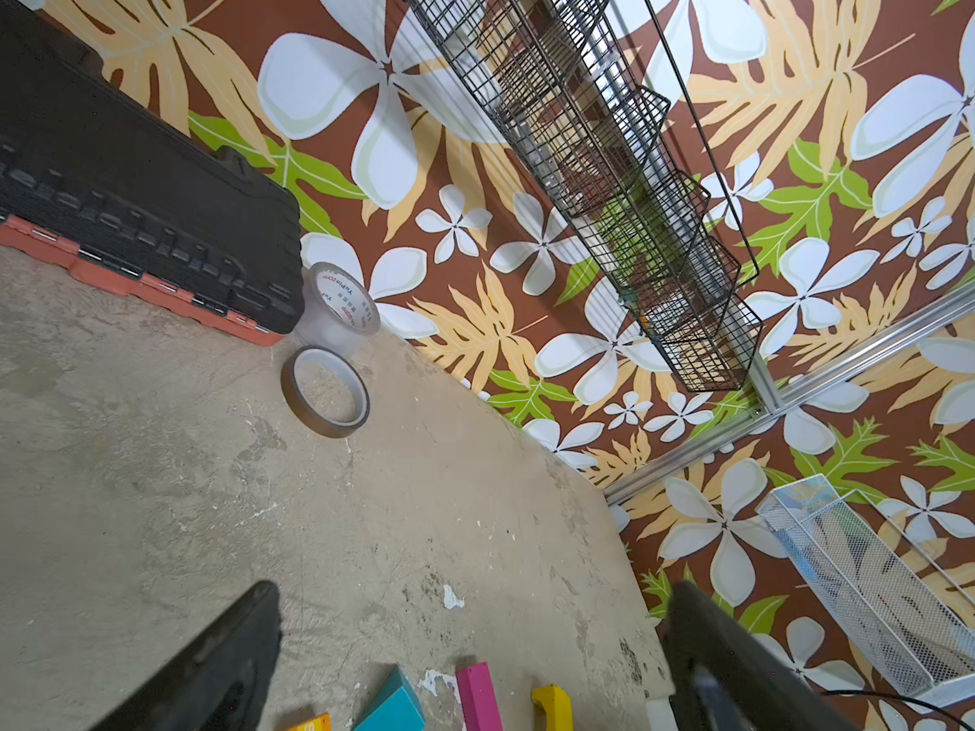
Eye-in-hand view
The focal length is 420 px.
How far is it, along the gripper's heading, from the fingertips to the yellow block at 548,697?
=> 166 millimeters
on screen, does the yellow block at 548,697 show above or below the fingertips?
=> below
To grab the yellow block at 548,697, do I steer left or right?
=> right
